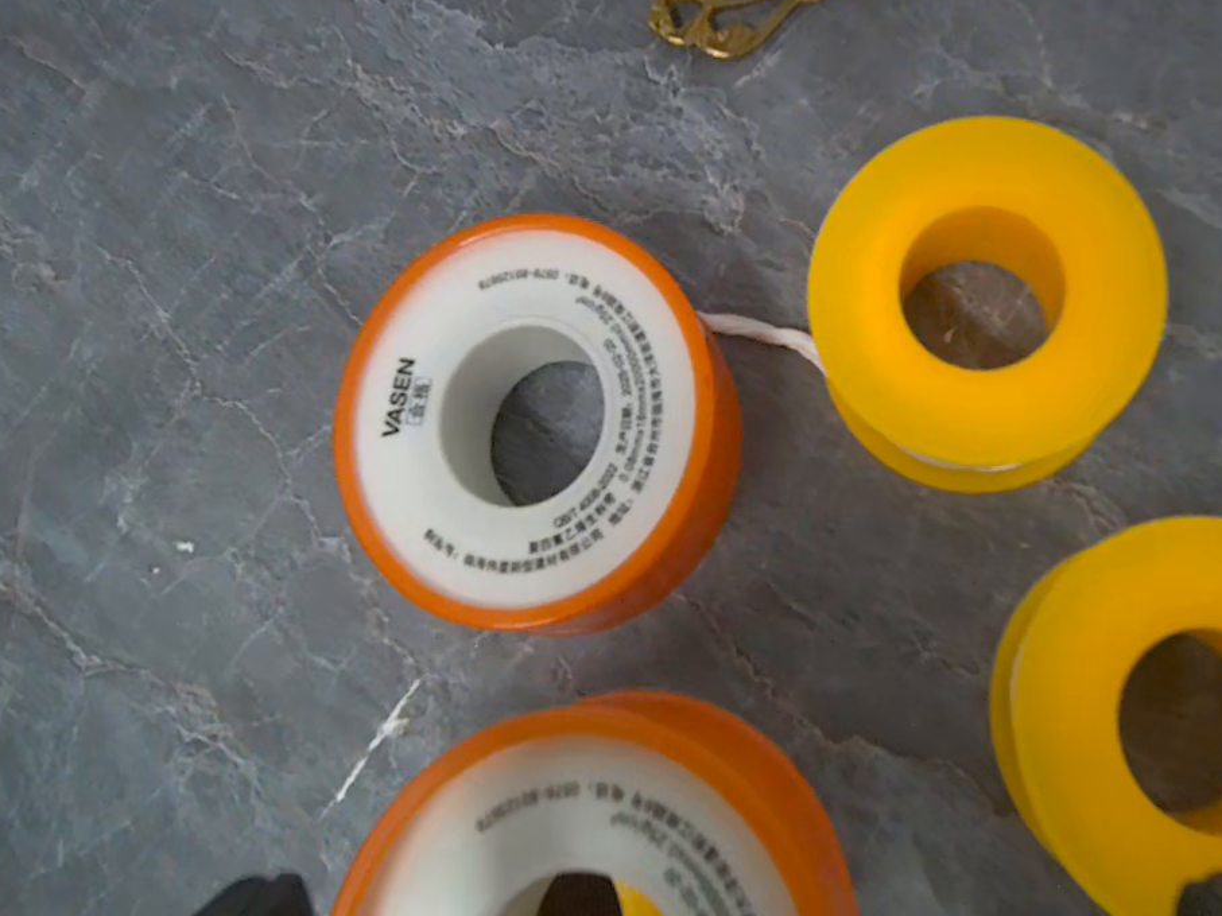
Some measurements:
The true width of the yellow spool located at (985, 193) is 60 mm.
The real-world distance between the white-faced orange spool located at (527, 294) and the yellow spool located at (985, 193) is approximately 83 mm.
